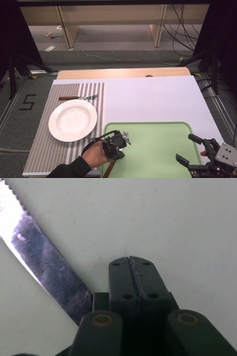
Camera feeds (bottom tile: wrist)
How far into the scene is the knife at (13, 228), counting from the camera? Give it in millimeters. 113 millimeters, roughly.
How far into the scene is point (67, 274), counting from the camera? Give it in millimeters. 117 millimeters, roughly.
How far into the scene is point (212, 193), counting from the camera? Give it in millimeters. 127 millimeters, roughly.
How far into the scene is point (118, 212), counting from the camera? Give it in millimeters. 121 millimeters, roughly.
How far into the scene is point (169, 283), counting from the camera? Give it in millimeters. 123 millimeters, roughly.
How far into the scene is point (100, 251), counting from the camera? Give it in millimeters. 119 millimeters, roughly.
